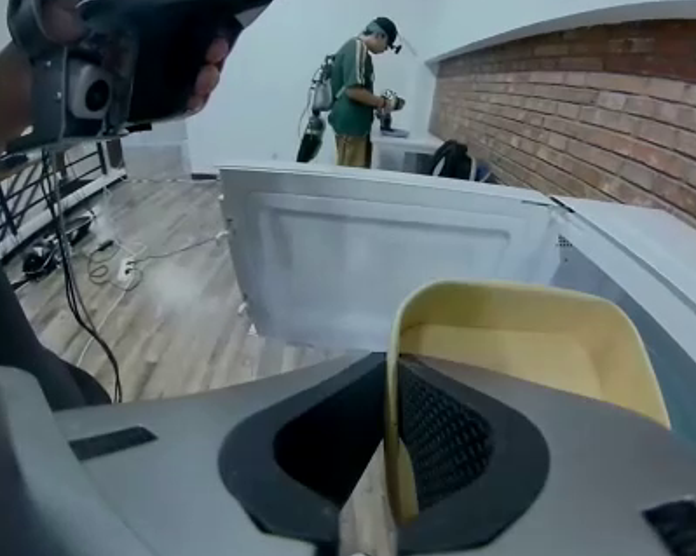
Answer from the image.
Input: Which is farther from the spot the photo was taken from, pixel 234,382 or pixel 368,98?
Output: pixel 368,98
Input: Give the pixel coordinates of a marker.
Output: Not visible
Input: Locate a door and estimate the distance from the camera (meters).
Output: 372,244, 0.272 metres
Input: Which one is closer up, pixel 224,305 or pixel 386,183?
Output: pixel 386,183
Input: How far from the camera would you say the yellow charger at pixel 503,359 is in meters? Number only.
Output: Yellow charger not found
